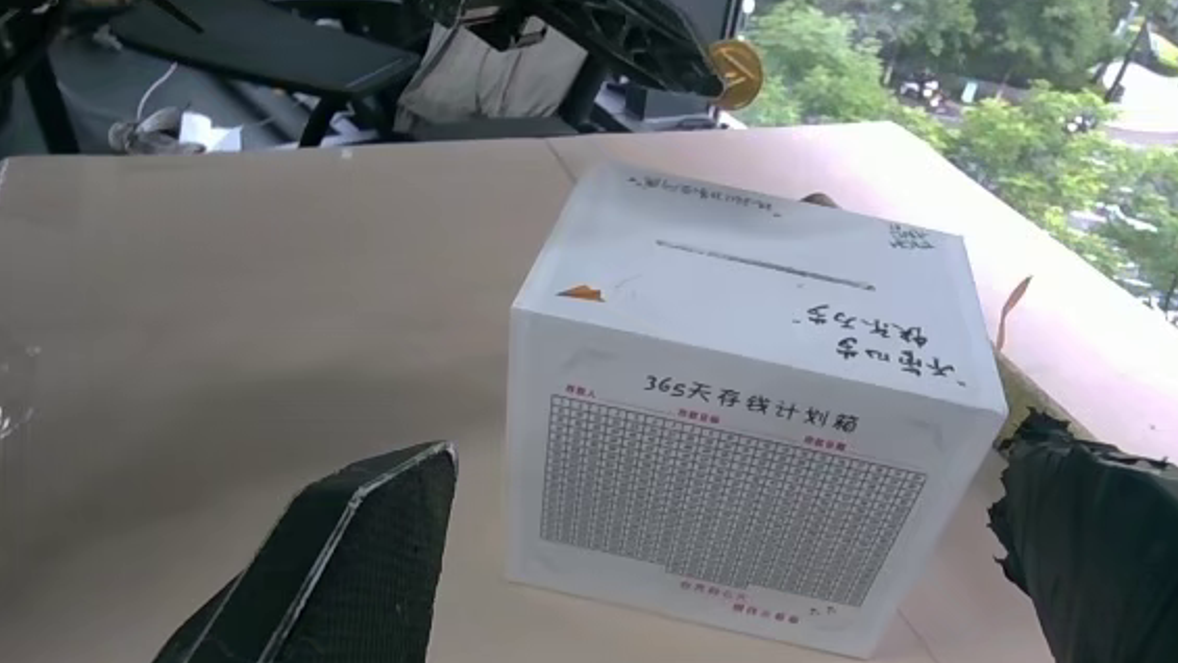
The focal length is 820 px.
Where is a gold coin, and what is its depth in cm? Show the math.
Location: (734, 61)
Edge pixels: (734, 41), (742, 107)
Span in pixels = sqrt((742 - 734)^2 + (107 - 41)^2) = 66 px
Actual span ≈ 2.6 cm
Distance from the camera = focal length * actual span / span in pixels = 820 * 2.6 / 66 = 32.3 cm
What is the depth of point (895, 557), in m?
0.317
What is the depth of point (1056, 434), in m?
0.098
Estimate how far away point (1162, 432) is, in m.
0.485
